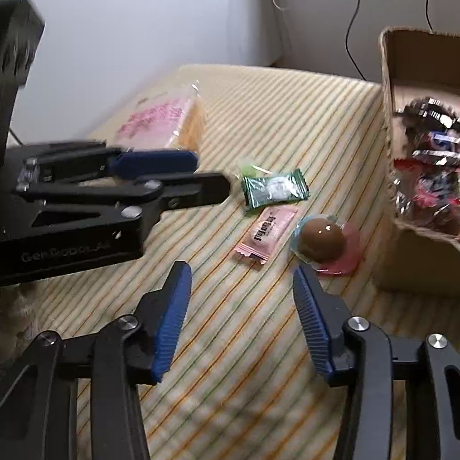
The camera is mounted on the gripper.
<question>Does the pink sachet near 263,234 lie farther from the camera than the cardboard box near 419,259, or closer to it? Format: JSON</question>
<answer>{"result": "farther"}</answer>
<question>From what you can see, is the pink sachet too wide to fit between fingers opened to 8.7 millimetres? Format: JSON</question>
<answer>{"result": true}</answer>
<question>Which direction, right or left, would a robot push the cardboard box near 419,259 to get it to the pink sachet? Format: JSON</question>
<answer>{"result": "left"}</answer>
